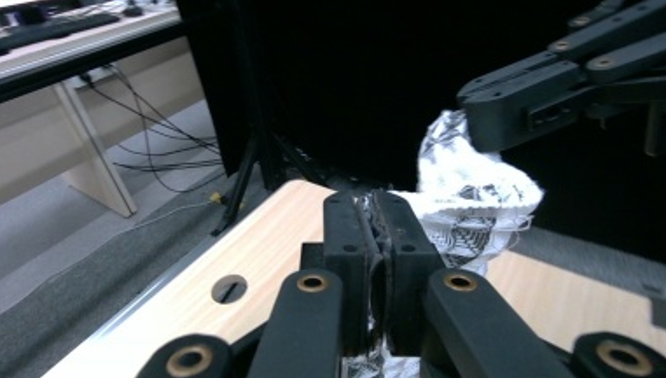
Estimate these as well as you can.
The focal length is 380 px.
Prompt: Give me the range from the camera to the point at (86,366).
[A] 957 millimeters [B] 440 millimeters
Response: B

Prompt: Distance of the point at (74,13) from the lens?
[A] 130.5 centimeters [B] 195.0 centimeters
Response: A

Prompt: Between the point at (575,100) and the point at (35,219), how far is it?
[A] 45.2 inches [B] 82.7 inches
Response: B

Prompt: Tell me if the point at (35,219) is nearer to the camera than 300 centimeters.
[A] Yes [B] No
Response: A

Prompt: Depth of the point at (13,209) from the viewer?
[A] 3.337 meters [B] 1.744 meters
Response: B

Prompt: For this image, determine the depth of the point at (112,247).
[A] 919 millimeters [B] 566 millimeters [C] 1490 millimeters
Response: C

